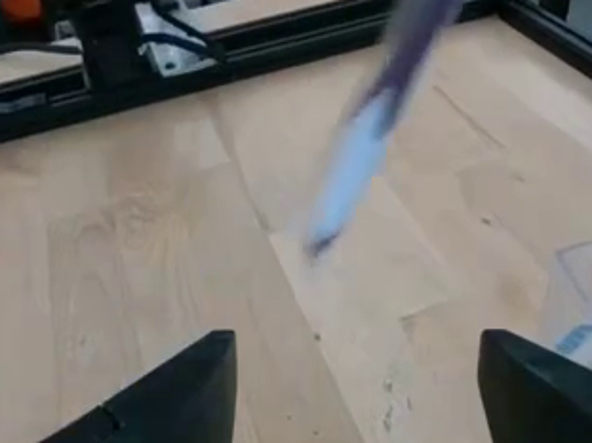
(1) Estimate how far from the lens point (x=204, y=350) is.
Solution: Approx. 0.093 meters.
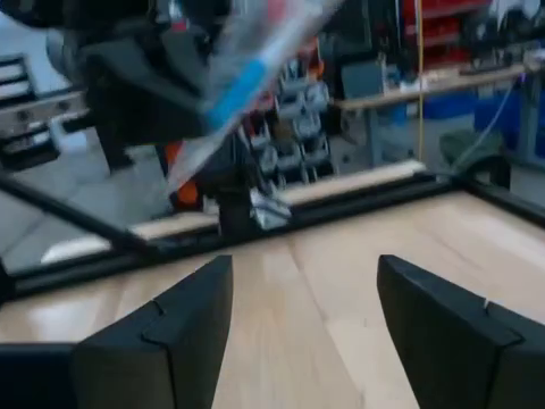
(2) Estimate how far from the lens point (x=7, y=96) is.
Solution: Approx. 0.181 meters.
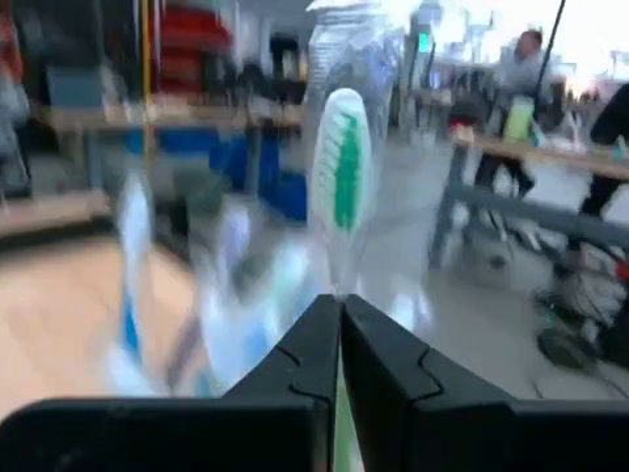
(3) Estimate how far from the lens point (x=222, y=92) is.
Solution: Approx. 3.039 meters.
